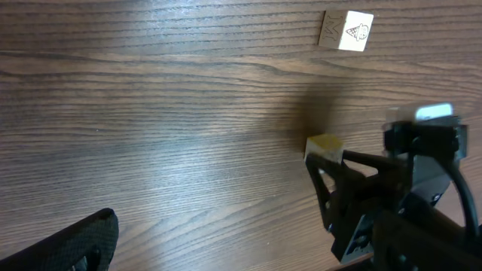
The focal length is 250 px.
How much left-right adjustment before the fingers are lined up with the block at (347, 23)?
right by 87 millimetres
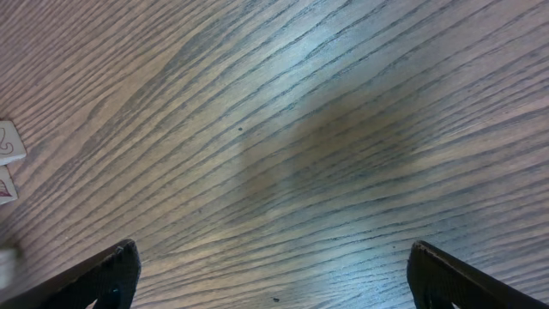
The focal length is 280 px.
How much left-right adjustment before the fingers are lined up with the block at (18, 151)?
left by 197 millimetres
